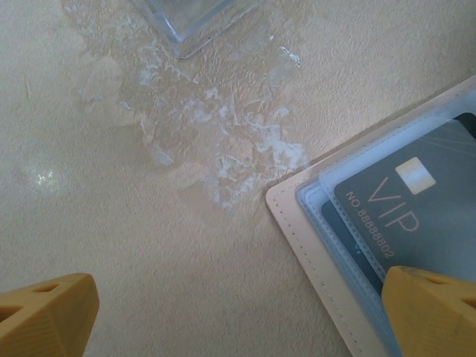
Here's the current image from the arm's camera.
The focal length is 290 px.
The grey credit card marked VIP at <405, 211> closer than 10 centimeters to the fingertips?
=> Yes
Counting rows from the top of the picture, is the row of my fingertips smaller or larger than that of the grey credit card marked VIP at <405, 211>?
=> Larger
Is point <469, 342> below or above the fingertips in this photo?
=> Below
